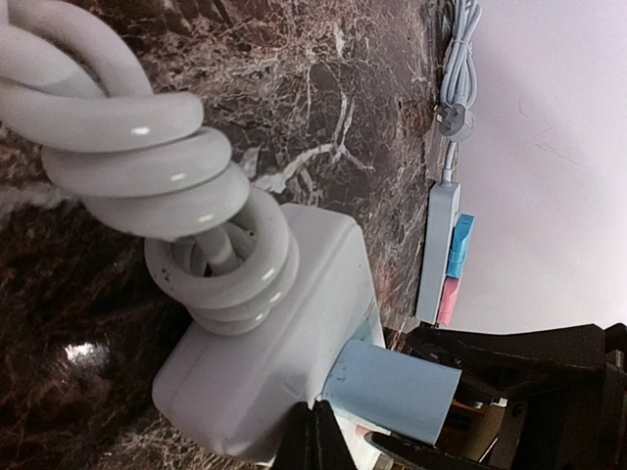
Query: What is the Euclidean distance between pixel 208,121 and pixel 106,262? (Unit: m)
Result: 0.044 metres
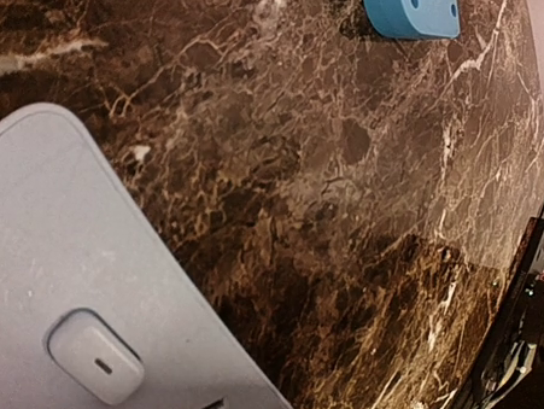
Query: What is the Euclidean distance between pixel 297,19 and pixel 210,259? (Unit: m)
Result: 0.075 metres
